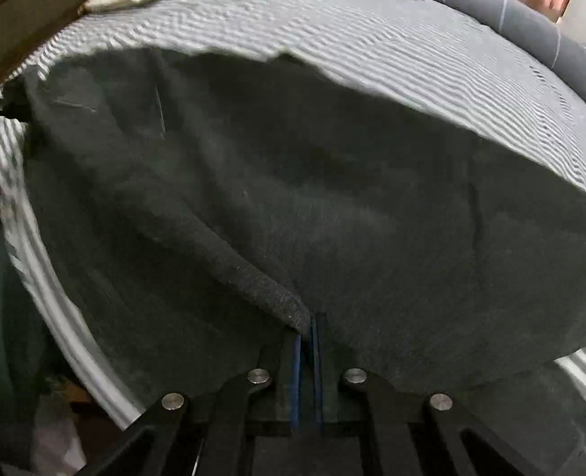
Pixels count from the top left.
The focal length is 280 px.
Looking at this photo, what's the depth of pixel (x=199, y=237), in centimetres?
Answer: Around 13.4 cm.
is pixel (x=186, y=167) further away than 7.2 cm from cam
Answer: Yep.
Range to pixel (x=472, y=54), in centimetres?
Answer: Around 31.9 cm.
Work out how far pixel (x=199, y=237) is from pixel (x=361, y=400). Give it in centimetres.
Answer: Around 10.5 cm.
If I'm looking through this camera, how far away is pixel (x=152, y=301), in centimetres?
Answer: Around 12.8 cm.
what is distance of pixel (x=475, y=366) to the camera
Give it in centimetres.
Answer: Around 11.3 cm.
